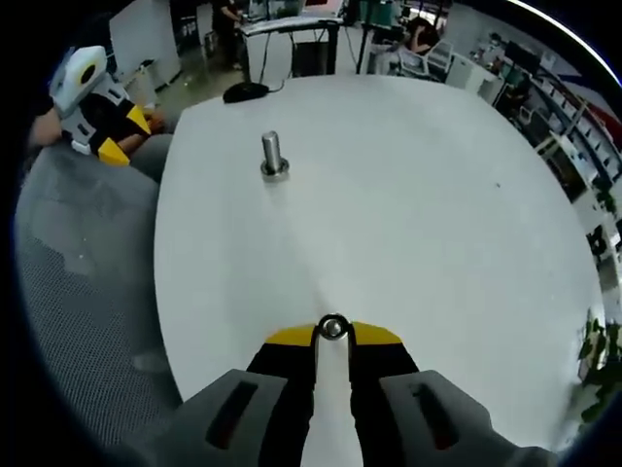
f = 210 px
Input: What distance is there between point [387, 192] and point [303, 68]? I need it in inches.
Output: About 96.9 inches.
Input: Does point [341, 299] lie farther from the camera than point [350, 196]? Answer yes or no.
Output: No.
Input: Which sits in front relative to the camera, point [285, 238] or point [349, 170]?
Output: Point [285, 238].
Input: I'm wondering how far point [349, 170] is from point [423, 272]. I need it in inches.
Output: About 6.5 inches.
Input: What distance separates point [341, 299] from point [285, 238]? I need it in inches.
Output: About 3.5 inches.
